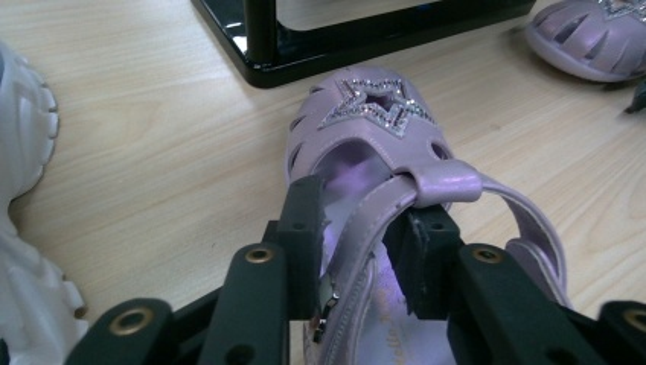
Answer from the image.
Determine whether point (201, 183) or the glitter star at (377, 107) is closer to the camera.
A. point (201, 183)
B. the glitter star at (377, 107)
B.
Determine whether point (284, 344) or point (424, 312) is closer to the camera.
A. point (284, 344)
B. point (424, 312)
A.
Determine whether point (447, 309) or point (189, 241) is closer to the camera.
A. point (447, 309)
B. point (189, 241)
A.
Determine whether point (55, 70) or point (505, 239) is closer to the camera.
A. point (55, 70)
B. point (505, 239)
B.
